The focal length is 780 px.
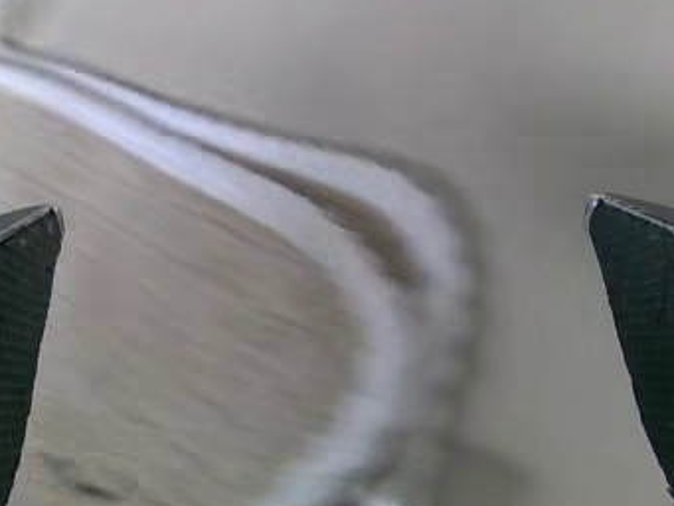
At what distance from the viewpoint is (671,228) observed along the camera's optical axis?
87 millimetres

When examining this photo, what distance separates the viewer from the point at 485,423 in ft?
0.51

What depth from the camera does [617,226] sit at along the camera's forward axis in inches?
3.89

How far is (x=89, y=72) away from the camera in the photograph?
0.26 metres

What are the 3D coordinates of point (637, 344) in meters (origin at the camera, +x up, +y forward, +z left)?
(-0.010, 0.096, -0.034)

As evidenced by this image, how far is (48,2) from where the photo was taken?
0.983 feet

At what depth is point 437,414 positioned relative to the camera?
0.16 metres

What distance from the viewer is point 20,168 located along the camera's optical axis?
0.872 ft

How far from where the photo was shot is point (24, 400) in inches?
3.46

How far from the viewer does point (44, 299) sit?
96 millimetres
